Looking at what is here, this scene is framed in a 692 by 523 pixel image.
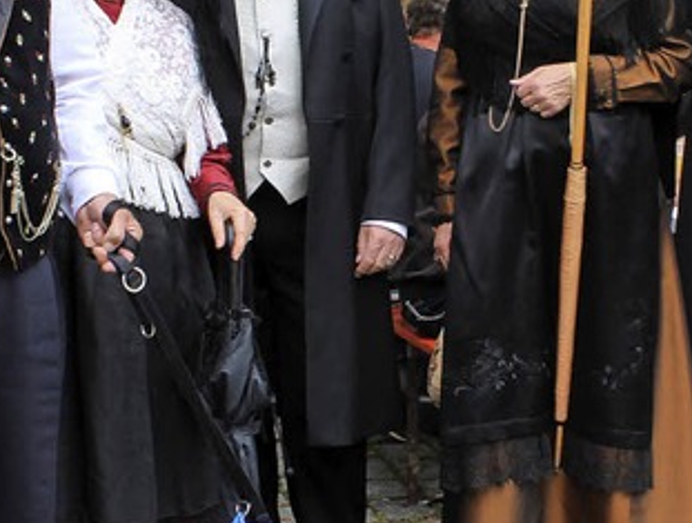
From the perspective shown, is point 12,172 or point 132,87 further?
point 132,87

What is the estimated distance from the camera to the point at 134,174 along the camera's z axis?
3.66m

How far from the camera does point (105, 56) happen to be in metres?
3.65

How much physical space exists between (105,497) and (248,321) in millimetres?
447

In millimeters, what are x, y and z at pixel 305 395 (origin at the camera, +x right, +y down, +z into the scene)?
(-90, 301, 4053)

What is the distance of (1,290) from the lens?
3141mm

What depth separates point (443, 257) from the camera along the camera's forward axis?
4265 millimetres

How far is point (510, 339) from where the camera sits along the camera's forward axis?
4123mm

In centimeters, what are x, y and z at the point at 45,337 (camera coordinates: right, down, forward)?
(-53, 13, 322)

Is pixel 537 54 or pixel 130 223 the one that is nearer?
pixel 130 223

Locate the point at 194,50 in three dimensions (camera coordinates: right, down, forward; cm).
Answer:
(-32, -45, 385)

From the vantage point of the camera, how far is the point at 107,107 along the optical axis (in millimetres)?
3646

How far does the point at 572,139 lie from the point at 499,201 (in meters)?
0.24

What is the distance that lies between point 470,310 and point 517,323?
11 cm

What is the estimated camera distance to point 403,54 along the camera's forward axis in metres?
4.10

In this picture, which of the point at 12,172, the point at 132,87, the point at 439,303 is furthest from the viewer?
the point at 439,303

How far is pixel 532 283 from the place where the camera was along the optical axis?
13.5 feet

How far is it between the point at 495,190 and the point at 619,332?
1.43 feet

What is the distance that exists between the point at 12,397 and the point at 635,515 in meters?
1.64

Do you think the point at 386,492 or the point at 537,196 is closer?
the point at 537,196

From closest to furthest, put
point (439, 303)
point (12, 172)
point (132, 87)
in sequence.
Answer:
point (12, 172)
point (132, 87)
point (439, 303)

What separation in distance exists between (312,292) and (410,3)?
2120mm

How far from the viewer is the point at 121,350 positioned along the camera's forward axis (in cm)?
360
